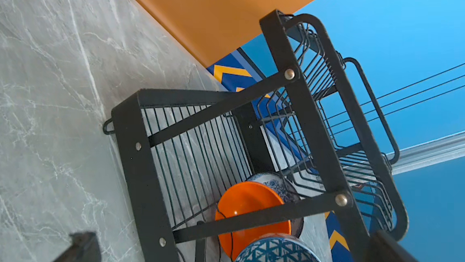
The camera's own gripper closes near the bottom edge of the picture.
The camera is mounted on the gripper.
The Euclidean distance from the gripper fingertips to the dish rack at [146, 190] is 23 cm.
